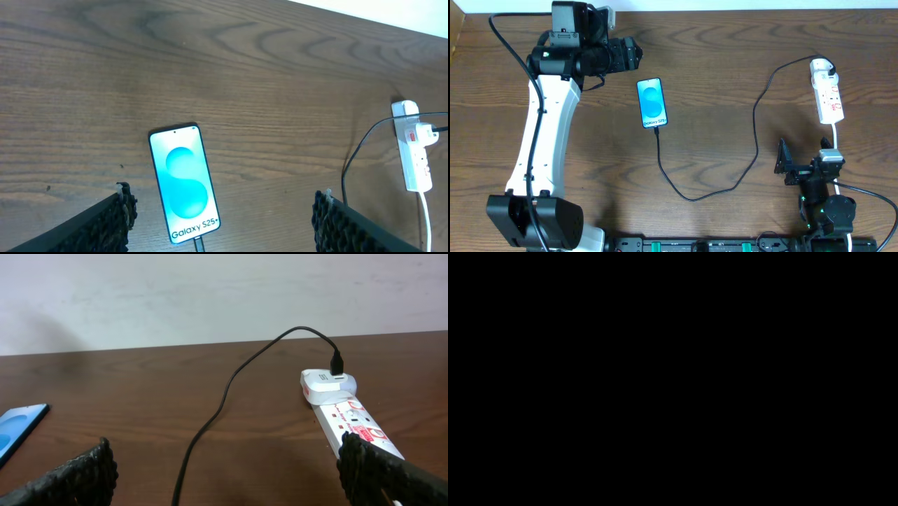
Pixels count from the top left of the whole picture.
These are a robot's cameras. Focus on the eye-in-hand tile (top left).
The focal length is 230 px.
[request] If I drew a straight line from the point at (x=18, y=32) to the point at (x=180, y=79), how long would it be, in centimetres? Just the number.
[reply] 20.9
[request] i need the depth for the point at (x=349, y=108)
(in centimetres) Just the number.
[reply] 48.1
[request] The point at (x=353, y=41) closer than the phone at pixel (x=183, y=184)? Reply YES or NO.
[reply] NO.
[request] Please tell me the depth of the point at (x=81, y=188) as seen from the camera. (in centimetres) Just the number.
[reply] 28.4
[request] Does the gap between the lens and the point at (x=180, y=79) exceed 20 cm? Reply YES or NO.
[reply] YES.
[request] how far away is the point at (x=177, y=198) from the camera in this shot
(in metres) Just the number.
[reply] 0.316
